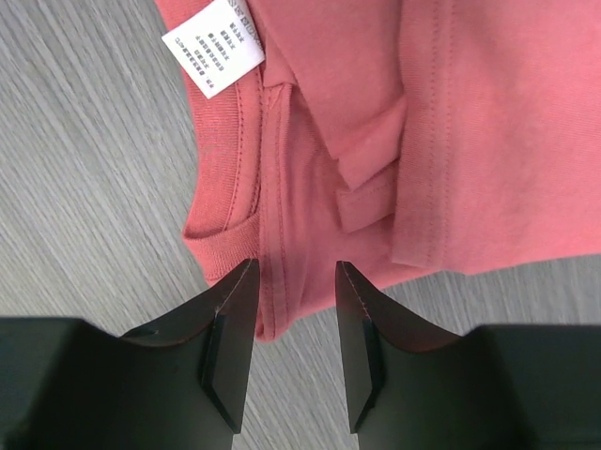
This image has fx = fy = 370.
Q: how far away is the spot at (387, 305) from the spot at (89, 45)
[1] 26.1 centimetres
[2] 13.9 centimetres
A: 2
Q: How much distance separates the camera from the spot at (532, 116)?
[1] 6.5 centimetres
[2] 3.4 centimetres
[3] 1.7 centimetres
[4] 12.7 centimetres
A: 4
Q: Can you tell how far the spot at (25, 108) is from the camera?
[1] 7.6 centimetres
[2] 13.9 centimetres
[3] 4.1 centimetres
[4] 2.3 centimetres
A: 2
Q: How far is it from the spot at (233, 343) over to the spot at (25, 108)?
[1] 12.4 centimetres
[2] 6.6 centimetres
A: 1
Q: In three-dimensional space, how far apart are the spot at (56, 176) and the spot at (233, 327)?
[1] 10.9 centimetres
[2] 21.6 centimetres
A: 1
